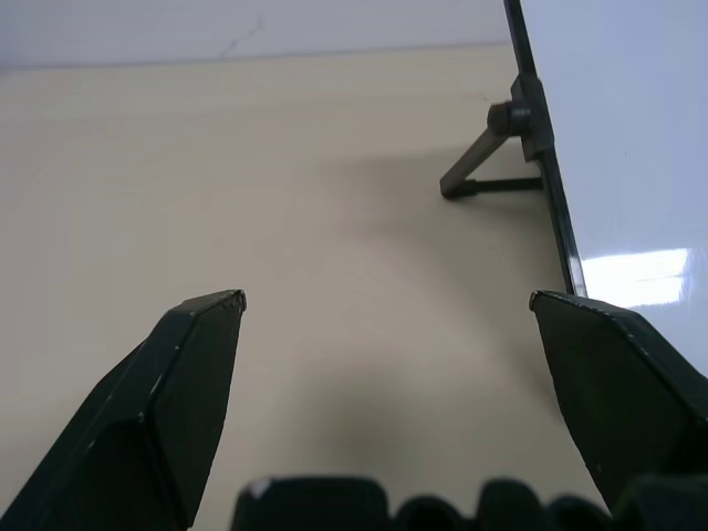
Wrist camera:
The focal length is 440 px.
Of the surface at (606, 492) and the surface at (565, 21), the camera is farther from the surface at (565, 21).
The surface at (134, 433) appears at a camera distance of 5.8 centimeters.
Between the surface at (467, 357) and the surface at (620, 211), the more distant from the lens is the surface at (467, 357).
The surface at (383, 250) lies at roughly 24.3 centimeters from the camera.
